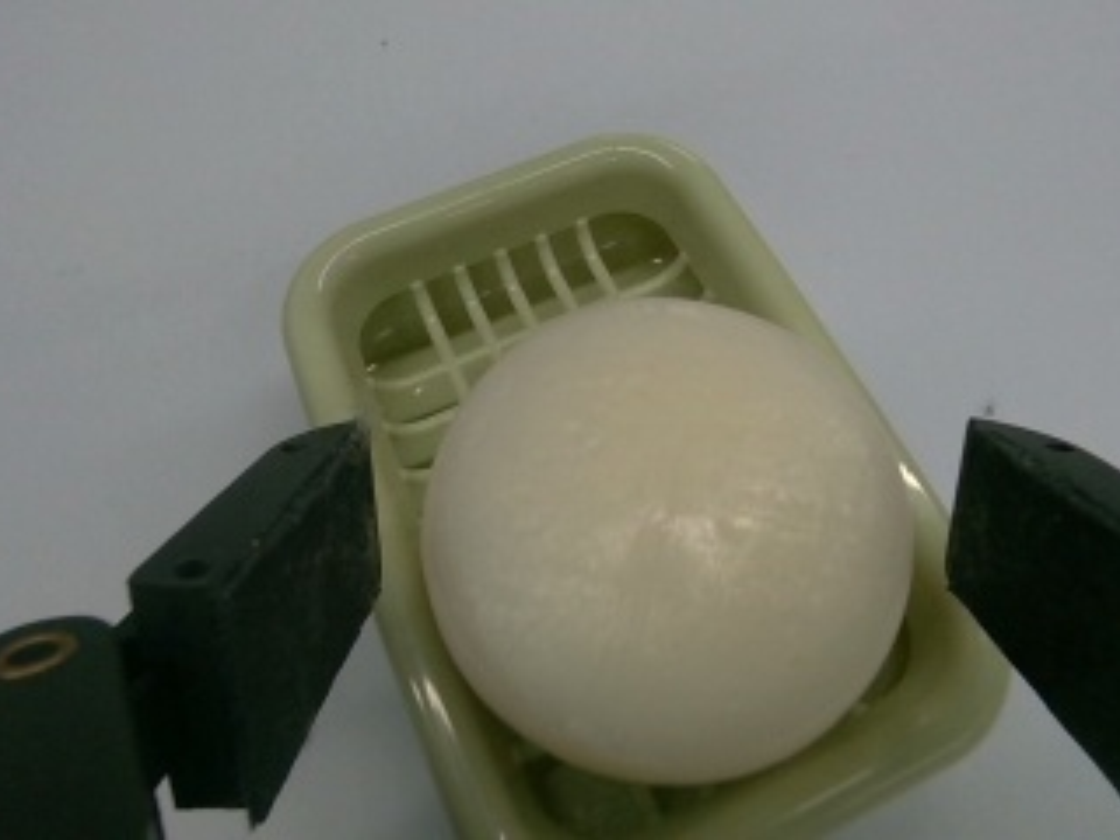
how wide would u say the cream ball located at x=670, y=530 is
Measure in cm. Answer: The true width of the cream ball located at x=670, y=530 is 6.4 cm.
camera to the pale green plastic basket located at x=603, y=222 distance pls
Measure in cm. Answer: In camera coordinates, the pale green plastic basket located at x=603, y=222 has a depth of 15.2 cm.
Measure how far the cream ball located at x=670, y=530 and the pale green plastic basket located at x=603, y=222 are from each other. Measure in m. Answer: The Euclidean distance from the cream ball located at x=670, y=530 to the pale green plastic basket located at x=603, y=222 measures 0.078 m.
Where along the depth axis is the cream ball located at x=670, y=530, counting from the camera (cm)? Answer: From the viewpoint of this photo, the cream ball located at x=670, y=530 is 9.6 cm away.
